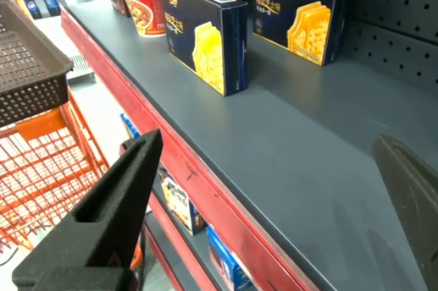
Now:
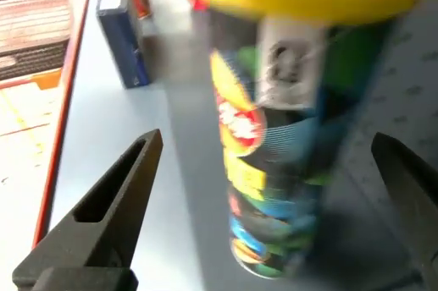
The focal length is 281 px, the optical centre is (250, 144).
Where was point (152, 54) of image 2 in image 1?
hidden
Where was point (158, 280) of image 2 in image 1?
hidden
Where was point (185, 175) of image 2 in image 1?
[356, 140]
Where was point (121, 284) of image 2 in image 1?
on the gripper
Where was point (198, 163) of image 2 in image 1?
[356, 128]
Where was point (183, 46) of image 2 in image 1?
hidden
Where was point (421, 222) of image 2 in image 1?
on the gripper
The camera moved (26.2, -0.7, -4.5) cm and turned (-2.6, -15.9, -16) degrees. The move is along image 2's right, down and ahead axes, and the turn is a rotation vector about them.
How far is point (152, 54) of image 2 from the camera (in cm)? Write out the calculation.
Match in image 1: hidden, so can't triangulate
Depth by eye ~ 47.5 cm
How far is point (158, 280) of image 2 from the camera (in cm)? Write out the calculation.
Match in image 1: hidden, so can't triangulate
Depth by eye ~ 23.2 cm
